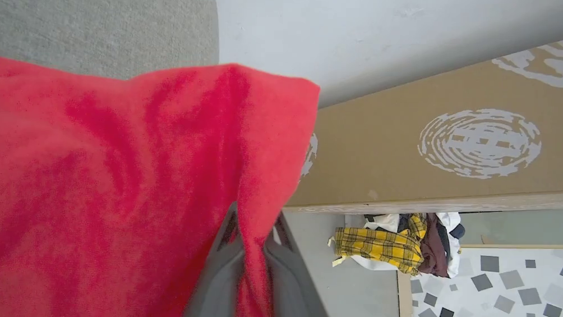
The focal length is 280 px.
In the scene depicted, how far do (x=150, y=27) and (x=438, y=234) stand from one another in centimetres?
98.0

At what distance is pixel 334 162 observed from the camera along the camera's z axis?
24.61 inches

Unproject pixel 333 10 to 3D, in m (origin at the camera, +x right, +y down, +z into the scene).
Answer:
(0.085, -0.245, 0.477)

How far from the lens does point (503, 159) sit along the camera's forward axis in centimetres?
44.6

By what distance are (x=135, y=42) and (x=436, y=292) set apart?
1540mm

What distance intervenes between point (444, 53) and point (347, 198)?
0.347 m

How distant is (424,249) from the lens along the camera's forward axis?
92.3 cm

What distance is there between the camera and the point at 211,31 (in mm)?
260

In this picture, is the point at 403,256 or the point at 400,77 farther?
the point at 403,256

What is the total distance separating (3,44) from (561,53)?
0.632 meters

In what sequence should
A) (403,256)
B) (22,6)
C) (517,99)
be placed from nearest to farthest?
(22,6), (517,99), (403,256)

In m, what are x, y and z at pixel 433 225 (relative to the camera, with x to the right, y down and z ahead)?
(0.481, 0.216, 0.914)

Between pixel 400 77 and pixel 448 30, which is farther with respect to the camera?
pixel 400 77

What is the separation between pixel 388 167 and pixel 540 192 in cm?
21.9

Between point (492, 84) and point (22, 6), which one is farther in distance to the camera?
point (492, 84)

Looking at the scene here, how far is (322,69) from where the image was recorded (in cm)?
64.3

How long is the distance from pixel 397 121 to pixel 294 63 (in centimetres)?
24.6

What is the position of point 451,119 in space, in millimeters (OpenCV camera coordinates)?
(291, -67, 504)

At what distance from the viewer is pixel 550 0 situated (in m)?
0.449

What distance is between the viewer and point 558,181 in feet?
1.300

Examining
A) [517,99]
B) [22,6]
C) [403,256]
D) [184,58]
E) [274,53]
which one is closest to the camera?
[22,6]

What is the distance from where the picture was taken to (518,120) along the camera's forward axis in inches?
17.52

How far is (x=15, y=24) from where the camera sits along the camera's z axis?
0.397ft
